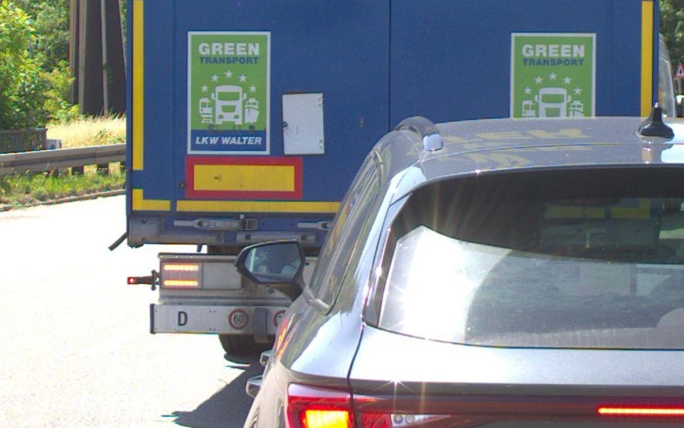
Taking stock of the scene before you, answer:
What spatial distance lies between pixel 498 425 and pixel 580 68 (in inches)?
290

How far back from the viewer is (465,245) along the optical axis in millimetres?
4609

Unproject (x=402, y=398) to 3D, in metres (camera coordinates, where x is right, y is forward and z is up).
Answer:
(0.11, 4.27, -0.32)

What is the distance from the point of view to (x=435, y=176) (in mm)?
5011

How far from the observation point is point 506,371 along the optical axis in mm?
4381

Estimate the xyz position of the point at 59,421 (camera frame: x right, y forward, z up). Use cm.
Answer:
(-134, 1150, -98)

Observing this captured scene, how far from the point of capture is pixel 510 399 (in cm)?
437

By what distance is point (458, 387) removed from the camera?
13.9ft

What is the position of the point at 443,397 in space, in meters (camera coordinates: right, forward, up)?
(0.17, 4.15, -0.31)

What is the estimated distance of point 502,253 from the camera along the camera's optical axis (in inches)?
180

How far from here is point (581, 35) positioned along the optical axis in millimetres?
11392

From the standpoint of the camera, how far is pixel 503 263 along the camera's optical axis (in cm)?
453

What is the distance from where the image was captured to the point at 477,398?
4257mm
